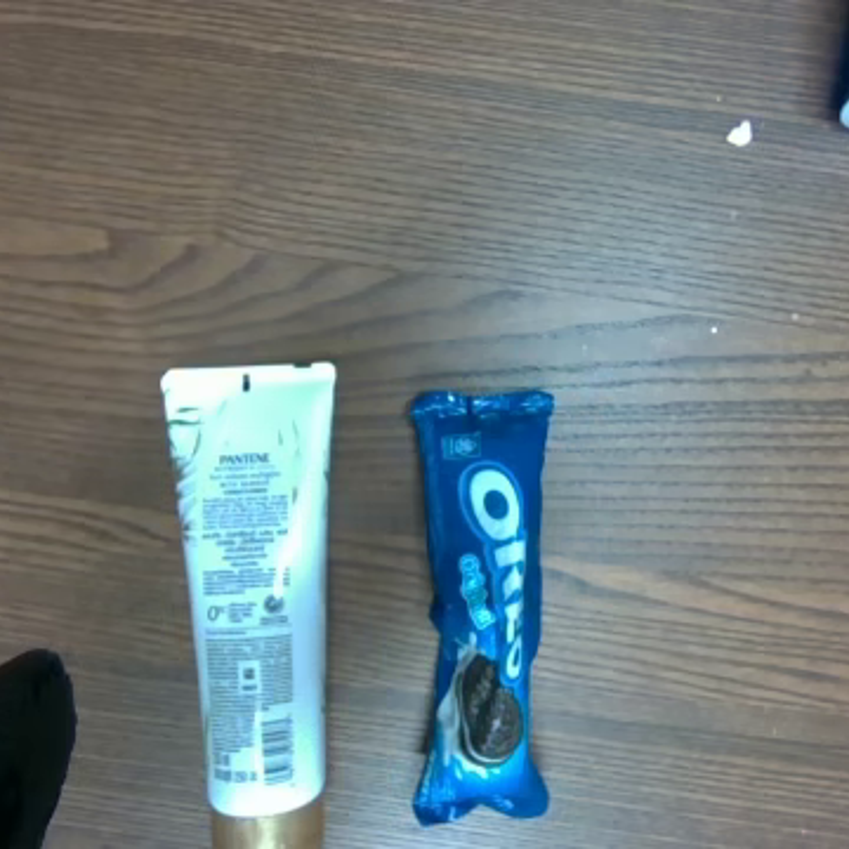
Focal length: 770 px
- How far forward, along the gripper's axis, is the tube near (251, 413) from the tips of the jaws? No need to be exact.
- 24 cm
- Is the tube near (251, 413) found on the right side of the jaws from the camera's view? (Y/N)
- N
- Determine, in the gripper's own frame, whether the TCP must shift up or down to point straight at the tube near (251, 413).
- down
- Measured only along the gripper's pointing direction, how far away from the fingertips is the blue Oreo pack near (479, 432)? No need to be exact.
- 22 cm
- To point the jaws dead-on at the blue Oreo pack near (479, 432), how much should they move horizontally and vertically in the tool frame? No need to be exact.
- 1 cm right, 7 cm down
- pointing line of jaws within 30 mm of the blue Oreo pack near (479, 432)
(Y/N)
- N
